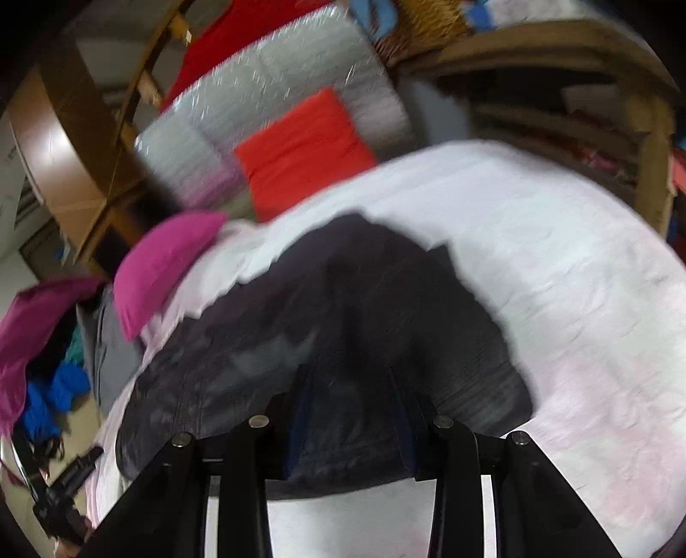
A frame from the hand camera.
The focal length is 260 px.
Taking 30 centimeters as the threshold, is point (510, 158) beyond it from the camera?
yes
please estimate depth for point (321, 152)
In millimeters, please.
about 675 millimeters
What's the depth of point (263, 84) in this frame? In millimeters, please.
about 630 millimeters
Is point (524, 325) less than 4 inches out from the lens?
no
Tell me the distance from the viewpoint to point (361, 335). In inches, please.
about 7.2 inches
